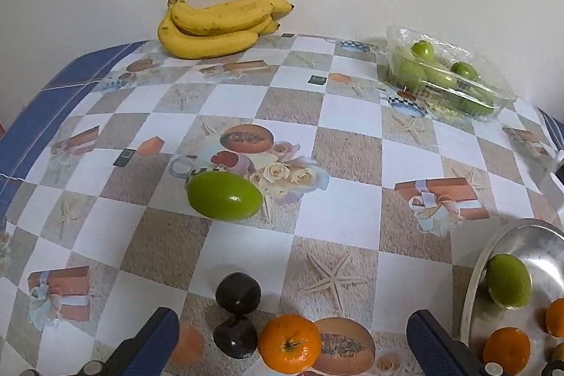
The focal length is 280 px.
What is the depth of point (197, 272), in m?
0.195
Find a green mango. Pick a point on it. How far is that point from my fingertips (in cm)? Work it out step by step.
Where the fingertips would meet: at (290, 300), depth ≈ 13.1 cm
Green mango: at (224, 195), depth ≈ 19.3 cm
Ahead = object depth - fingertip depth = 19.3 - 13.1 = 6.2 cm
Right of the fingertips ≈ -4.7 cm
Down from the fingertips ≈ -5.9 cm
Straight-line distance = √(ahead² + right² + down²) = √(6.2² + (-4.7)² + (-5.9)²) = 9.8 cm
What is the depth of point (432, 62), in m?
0.319
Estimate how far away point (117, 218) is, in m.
0.215
